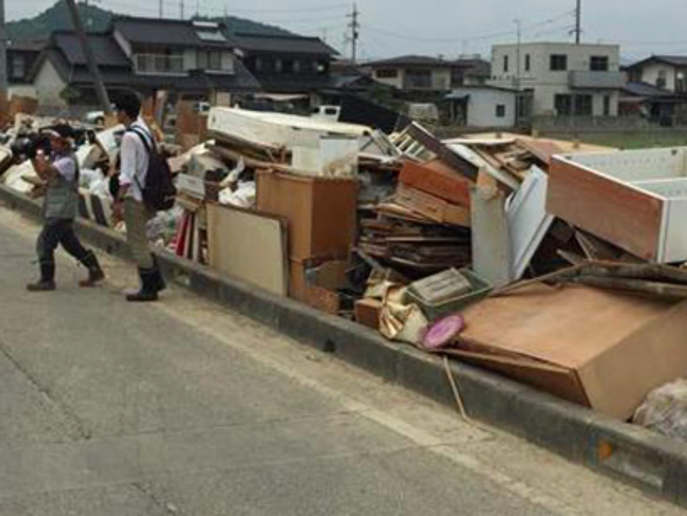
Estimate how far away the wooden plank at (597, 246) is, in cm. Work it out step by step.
Edges: (573, 234), (620, 258)
Physical span ≈ 34.8 cm
Apparent span = √((620 − 573)² + (258 − 234)²) = 53 px
Focal length ≈ 1090 px
Distance from the camera = focal length × physical span / apparent span = 1090 × 34.8 / 53 = 715.7 cm
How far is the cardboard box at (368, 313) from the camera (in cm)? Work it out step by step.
Edges: (369, 298), (369, 328)
Physical span ≈ 22.0 cm
Apparent span = 328 − 298 = 30 px
Distance from the camera = focal length × physical span / apparent span = 1090 × 22.0 / 30 = 799.3 cm
